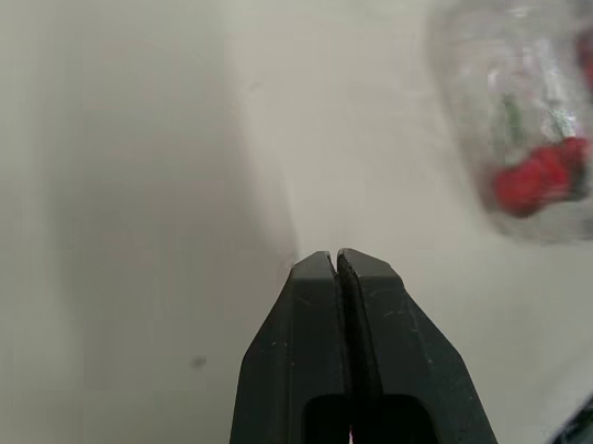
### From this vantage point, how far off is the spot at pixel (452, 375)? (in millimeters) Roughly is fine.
About 62 mm

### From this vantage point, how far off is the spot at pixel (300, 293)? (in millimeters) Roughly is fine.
About 73 mm

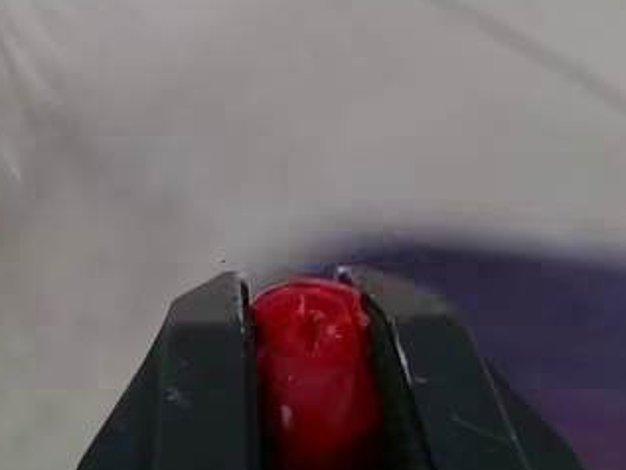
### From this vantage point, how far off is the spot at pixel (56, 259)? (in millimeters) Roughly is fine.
About 226 mm

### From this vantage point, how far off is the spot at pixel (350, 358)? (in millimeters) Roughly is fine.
About 76 mm

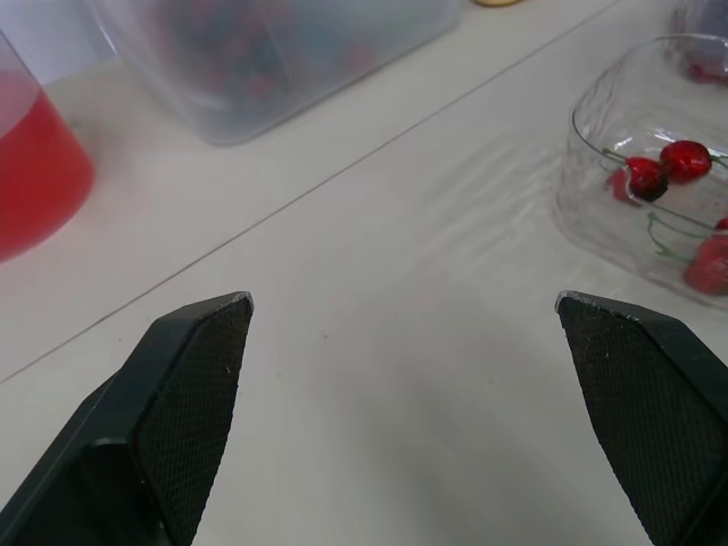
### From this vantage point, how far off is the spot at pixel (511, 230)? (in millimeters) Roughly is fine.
About 303 mm

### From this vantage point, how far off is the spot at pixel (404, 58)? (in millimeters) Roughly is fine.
About 470 mm

